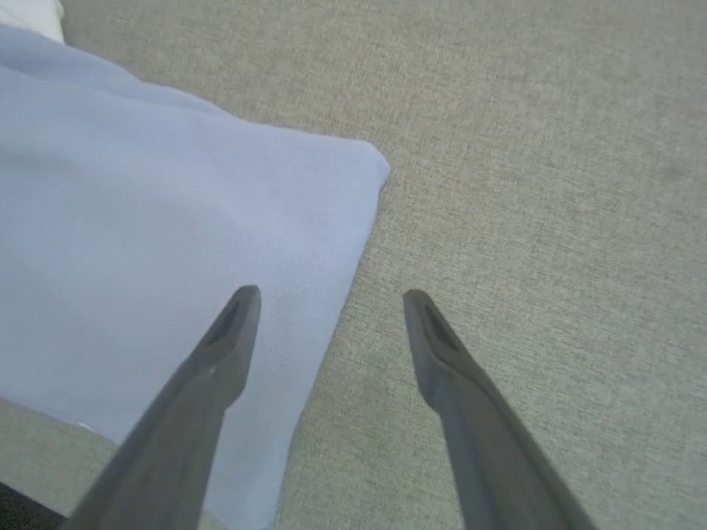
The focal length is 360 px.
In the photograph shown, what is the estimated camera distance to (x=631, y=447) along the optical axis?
0.512 ft

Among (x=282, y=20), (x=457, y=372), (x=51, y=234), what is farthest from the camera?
(x=282, y=20)

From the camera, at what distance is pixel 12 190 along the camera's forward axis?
0.449 ft

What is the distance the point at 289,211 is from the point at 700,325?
0.181 m

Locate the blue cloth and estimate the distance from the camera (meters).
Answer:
[68,221], 0.139 meters

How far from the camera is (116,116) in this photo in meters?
0.148

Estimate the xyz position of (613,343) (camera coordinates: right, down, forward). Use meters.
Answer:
(0.108, 0.033, 0.160)

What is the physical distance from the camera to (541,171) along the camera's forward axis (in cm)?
16.6

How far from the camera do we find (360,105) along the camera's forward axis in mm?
165

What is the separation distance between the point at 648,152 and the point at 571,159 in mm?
38

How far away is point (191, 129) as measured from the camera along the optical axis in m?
0.153

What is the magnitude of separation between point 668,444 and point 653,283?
0.067 m

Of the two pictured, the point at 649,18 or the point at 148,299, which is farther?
the point at 649,18

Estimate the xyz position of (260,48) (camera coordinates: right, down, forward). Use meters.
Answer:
(-0.044, -0.104, 0.168)

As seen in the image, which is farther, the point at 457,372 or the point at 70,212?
the point at 70,212

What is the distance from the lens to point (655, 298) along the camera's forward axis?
0.163 meters

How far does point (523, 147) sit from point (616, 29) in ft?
0.284

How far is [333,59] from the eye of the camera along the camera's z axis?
16.9 cm
